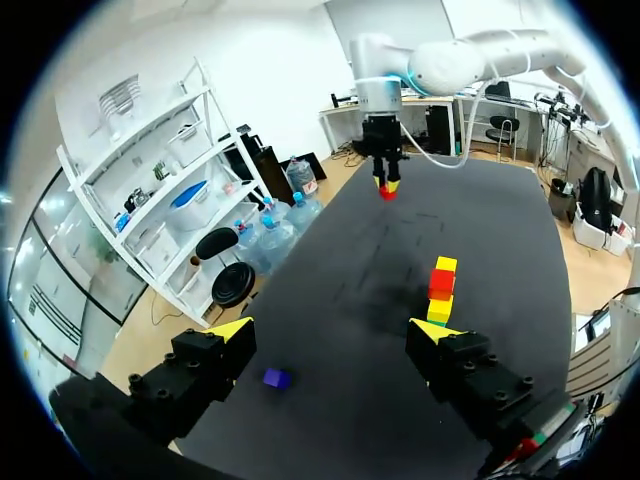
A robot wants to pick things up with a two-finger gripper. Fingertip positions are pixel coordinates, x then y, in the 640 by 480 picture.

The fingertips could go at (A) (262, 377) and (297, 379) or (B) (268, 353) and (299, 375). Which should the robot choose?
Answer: A

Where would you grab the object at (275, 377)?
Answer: [[259, 380], [300, 377]]

